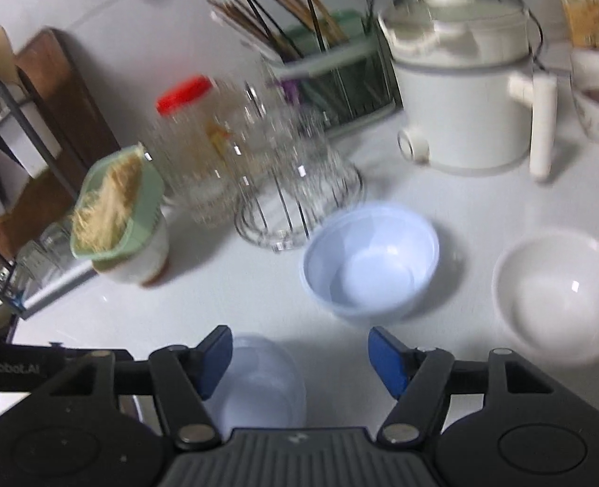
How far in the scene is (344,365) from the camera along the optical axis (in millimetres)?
266

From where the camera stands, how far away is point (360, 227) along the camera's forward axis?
32.8 centimetres

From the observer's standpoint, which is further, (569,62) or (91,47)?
(569,62)

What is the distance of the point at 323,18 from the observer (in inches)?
15.01

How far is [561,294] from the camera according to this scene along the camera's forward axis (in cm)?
22.7

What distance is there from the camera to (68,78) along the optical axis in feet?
1.318

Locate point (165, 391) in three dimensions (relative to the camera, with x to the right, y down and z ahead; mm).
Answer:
(-31, 34, 71)

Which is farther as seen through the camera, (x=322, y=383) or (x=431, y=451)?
(x=322, y=383)

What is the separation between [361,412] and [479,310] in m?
0.125

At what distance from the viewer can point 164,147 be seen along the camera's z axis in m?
0.381

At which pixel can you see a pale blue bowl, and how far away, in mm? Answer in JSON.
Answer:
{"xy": [371, 264], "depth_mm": 328}

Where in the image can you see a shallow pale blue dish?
[259, 384]

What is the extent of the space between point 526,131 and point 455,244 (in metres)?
0.169

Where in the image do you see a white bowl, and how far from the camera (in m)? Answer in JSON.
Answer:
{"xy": [563, 300], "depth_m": 0.224}

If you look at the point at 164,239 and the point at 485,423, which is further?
the point at 164,239

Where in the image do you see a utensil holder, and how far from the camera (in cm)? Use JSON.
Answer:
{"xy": [332, 72], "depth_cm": 44.8}

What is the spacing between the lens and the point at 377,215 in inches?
12.52

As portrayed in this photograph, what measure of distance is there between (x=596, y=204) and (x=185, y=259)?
49.9 cm

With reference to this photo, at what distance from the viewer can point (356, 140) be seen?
494 millimetres

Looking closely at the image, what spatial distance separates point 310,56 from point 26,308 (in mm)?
644

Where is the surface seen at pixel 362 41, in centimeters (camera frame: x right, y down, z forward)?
(8.8, -28.2, 42.2)
